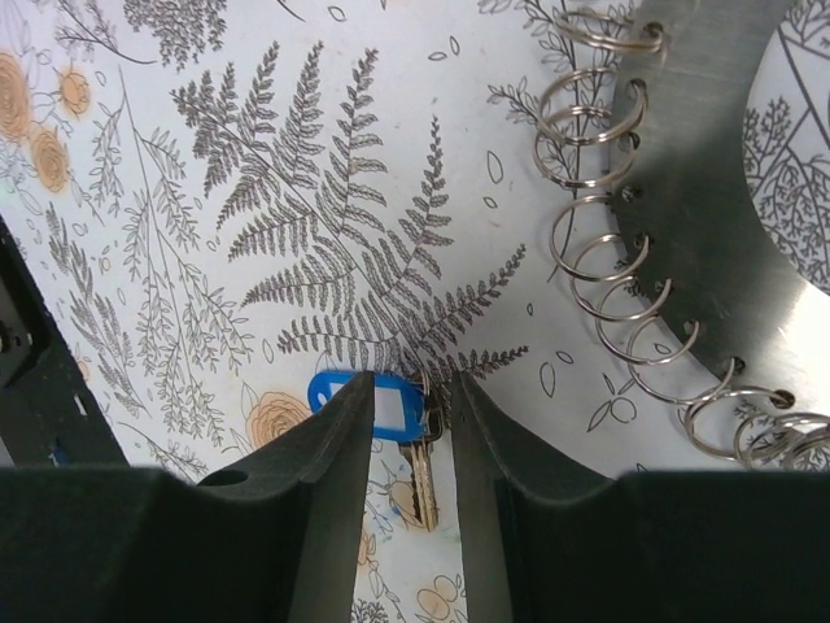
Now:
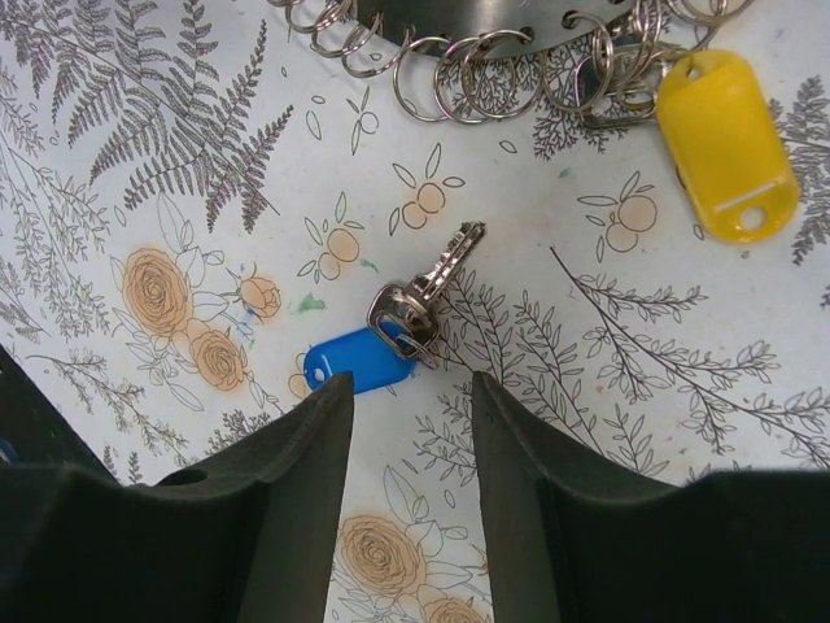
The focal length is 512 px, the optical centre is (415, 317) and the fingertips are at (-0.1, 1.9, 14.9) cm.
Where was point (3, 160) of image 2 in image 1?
[147, 237]
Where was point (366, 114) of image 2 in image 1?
[623, 400]
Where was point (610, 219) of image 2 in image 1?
out of view
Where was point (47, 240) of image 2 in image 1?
[174, 333]
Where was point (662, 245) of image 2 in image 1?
out of view
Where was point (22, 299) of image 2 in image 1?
[130, 371]
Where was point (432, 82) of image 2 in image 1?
[729, 410]
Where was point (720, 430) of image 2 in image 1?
out of view
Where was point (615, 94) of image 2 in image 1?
out of view
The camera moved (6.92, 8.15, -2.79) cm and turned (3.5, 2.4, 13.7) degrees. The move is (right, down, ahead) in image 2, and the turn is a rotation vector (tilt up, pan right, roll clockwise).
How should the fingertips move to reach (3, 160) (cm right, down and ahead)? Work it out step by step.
Same point in image 1: (147, 237)
Lens distortion: small
Without the rotation = (147, 237) rotated by (-3.5, -2.4, -13.7) degrees = (112, 336)
Shift in y = 336 − 160 = 176 px
Pixels from centre = 336 − 317 = 19 px
Depth = (focal length × move down − pixels from centre × move ahead) / shift = (512 × 8.15 − 19 × (-2.79)) / 176 = (4172.8 − (-53.01)) / 176 = 4225.81 / 176 = 24.0 cm
Right of the camera ≈ -19.6 cm
Down from the camera ≈ -7.5 cm
Offset = (right, down, depth) − fingertips = (-19.6, -7.5, 24.0) − (-0.1, 1.9, 14.9) = (-19.5, -9.4, 9.1) cm
Would closing now pinch that exact spot? no
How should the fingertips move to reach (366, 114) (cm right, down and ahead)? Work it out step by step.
Same point in image 1: (623, 400)
Lens distortion: small
Without the rotation = (623, 400) rotated by (-3.5, -2.4, -13.7) degrees = (618, 382)
Shift in y = 382 − 114 = 268 px
Pixels from centre = 382 − 317 = 65 px
Depth = (focal length × move down − pixels from centre × move ahead) / shift = (512 × 8.15 − 65 × (-2.79)) / 268 = (4172.8 − (-181.35)) / 268 = 4354.15 / 268 = 16.2 cm
Right of the camera = (x − centre x) × depth / focal length = (366 − 415) × 16.2 / 512 = -1.6 cm
Down from the camera = (y − centre y) × depth / focal length = (114 − 317) × 16.2 / 512 = -6.4 cm
Offset = (right, down, depth) − fingertips = (-1.6, -6.4, 16.2) − (-0.1, 1.9, 14.9) = (-1.5, -8.3, 1.3) cm
Would closing now pinch that exact spot? no
